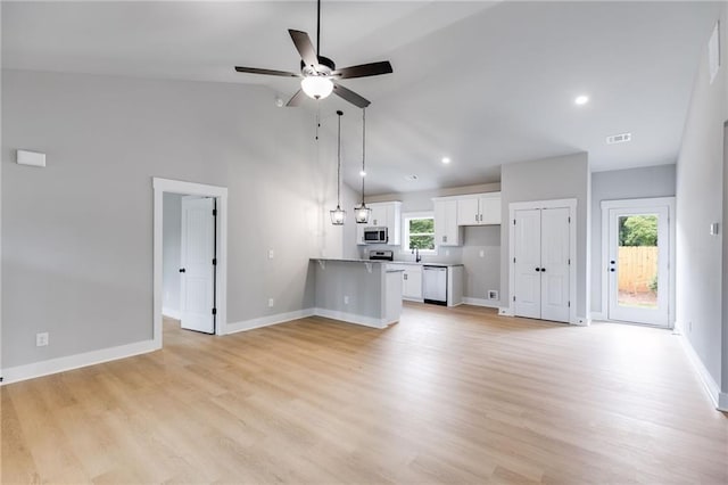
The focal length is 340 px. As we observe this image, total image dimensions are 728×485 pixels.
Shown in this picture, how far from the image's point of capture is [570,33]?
137 inches

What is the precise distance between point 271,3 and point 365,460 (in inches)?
140

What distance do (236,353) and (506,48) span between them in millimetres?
4776

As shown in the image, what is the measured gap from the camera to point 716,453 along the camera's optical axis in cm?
218

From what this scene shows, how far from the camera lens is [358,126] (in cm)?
629

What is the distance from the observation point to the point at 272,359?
3926 mm

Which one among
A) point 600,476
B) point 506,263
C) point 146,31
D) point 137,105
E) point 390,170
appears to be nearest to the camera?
point 600,476

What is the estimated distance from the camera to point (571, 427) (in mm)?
2467

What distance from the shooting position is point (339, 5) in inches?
118

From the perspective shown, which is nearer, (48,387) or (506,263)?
(48,387)

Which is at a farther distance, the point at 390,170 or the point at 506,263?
the point at 390,170

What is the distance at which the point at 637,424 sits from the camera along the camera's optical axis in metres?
2.53

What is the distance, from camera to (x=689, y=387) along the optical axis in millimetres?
3209

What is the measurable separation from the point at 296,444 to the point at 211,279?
3.47 meters

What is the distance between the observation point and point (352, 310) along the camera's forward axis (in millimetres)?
5828

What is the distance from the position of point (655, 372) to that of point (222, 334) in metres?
5.33

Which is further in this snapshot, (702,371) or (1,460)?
(702,371)

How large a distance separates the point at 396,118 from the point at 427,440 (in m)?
4.89

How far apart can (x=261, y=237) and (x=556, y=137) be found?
4.98 m

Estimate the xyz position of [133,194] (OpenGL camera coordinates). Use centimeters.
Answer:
(-274, 58, -403)

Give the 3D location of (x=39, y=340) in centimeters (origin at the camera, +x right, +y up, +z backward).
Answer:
(-325, -98, -338)

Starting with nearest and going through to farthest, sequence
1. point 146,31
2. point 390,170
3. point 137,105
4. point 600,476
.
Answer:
point 600,476, point 146,31, point 137,105, point 390,170

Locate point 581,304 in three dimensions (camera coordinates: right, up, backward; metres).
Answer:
(3.67, -1.05, -5.71)
